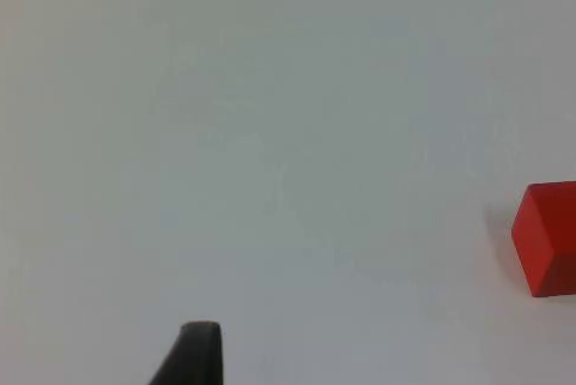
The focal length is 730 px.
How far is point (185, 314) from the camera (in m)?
0.45
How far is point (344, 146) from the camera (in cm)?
53.2
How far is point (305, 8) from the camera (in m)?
0.64
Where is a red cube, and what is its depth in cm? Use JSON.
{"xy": [567, 221], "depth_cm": 42.0}
